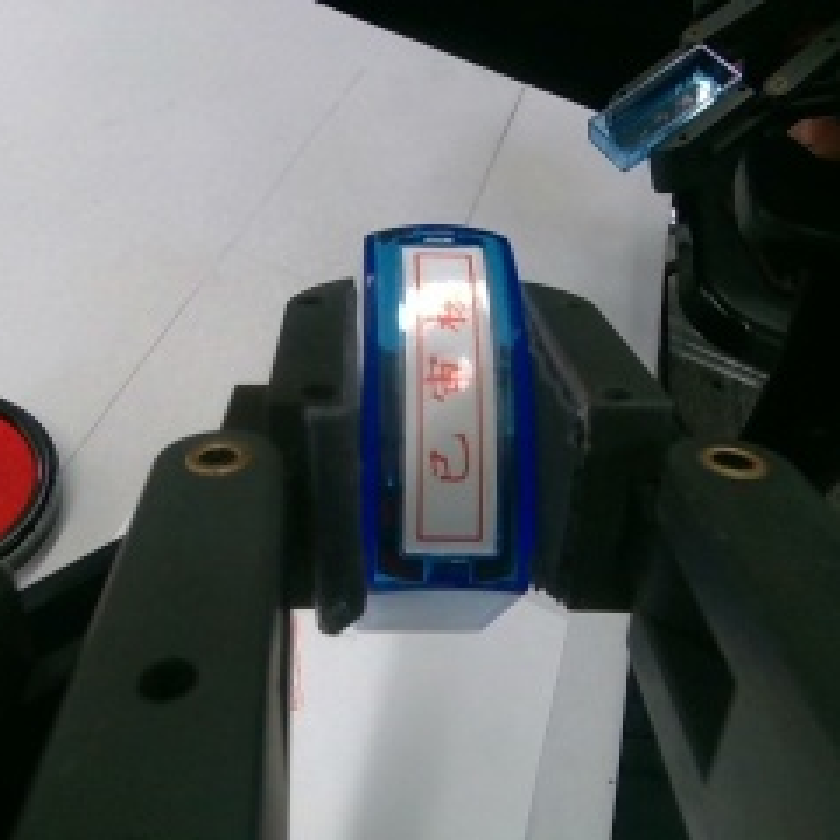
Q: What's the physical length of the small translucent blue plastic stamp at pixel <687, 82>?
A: 5 cm
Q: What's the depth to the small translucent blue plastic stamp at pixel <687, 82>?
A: 27 cm
